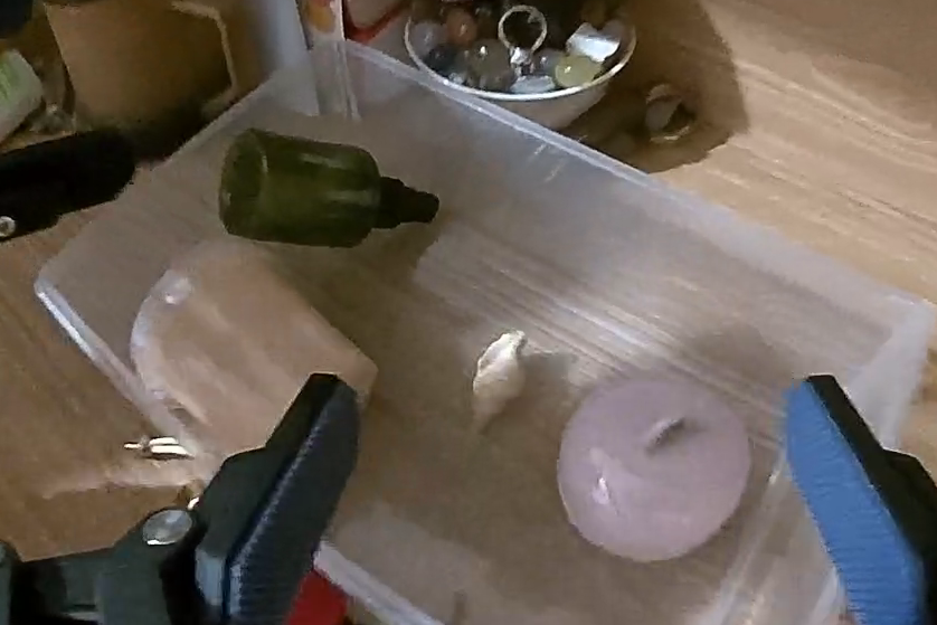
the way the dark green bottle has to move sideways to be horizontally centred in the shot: right.
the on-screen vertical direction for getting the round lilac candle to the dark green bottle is up
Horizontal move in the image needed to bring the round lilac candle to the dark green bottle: left.
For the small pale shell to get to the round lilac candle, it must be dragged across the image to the right.
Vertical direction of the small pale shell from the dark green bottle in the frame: down
